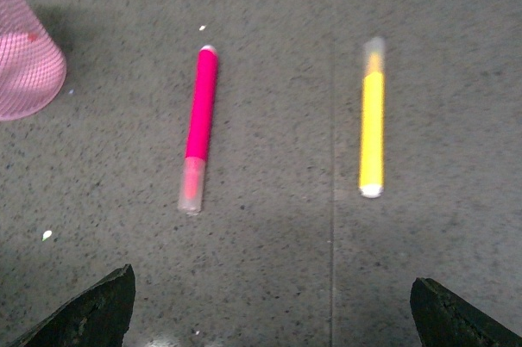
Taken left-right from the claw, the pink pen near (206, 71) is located 38 mm to the left.
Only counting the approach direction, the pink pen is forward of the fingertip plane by 201 mm.
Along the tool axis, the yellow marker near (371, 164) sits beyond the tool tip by 143 mm.
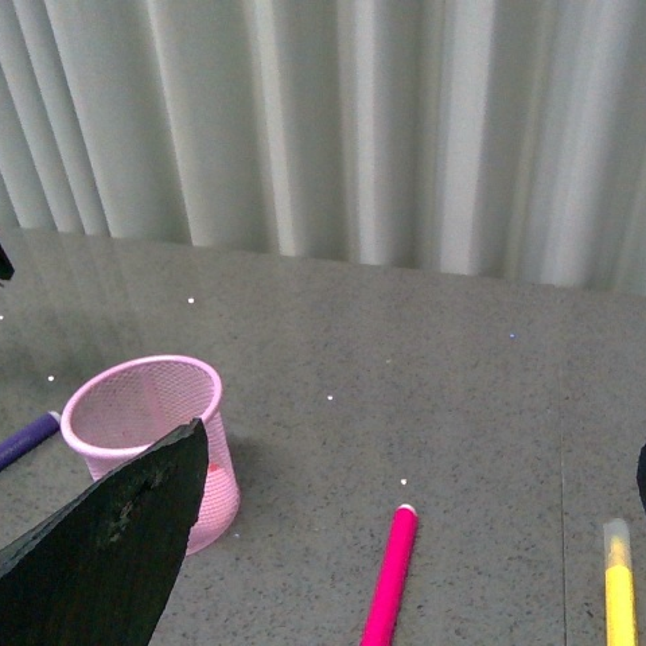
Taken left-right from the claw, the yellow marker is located 120 mm to the right.
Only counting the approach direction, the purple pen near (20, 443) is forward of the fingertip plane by 233 mm.
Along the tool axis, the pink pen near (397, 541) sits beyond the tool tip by 145 mm.
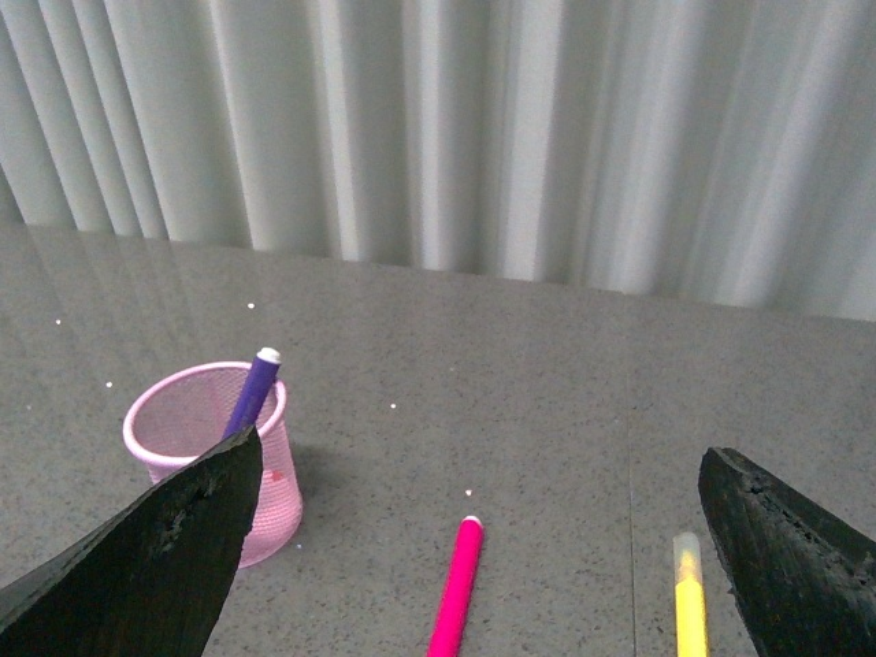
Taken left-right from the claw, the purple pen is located 107 mm to the left.
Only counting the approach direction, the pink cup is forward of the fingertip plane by 191 mm.
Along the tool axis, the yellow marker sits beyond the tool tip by 92 mm.
